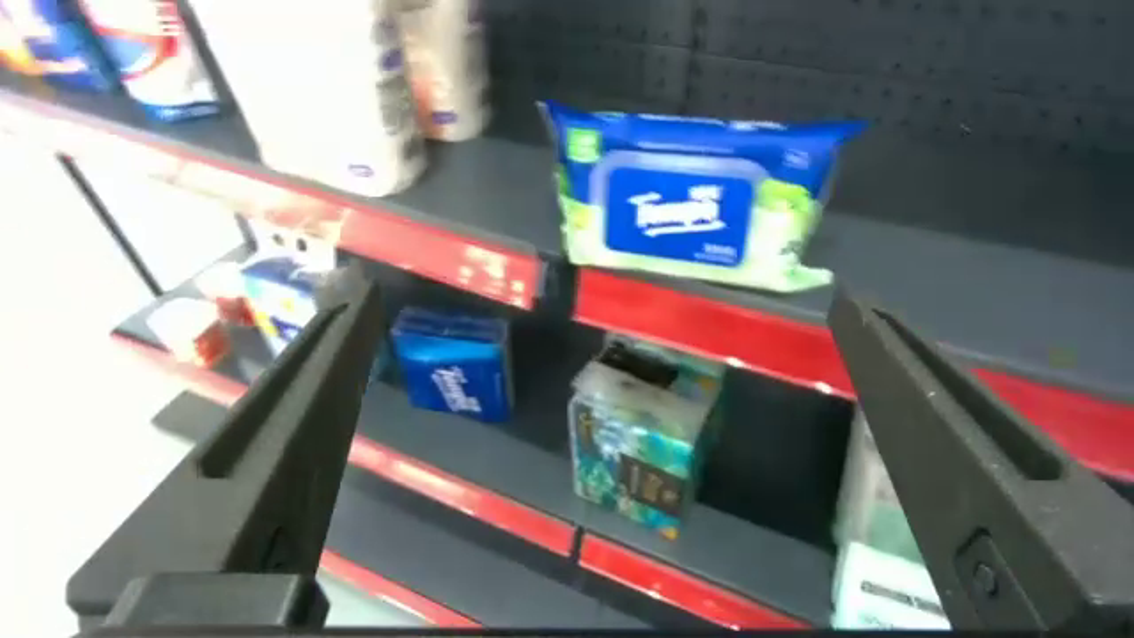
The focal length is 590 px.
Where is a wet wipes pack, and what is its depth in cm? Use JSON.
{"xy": [691, 192], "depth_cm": 37.2}
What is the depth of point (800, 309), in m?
0.375
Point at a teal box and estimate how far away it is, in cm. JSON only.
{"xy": [644, 415], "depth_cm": 57.3}
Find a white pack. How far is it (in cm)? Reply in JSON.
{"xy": [309, 54], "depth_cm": 42.7}
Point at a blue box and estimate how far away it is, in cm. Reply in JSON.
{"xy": [450, 346], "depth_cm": 73.4}
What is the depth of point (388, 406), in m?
0.838
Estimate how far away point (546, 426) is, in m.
0.797
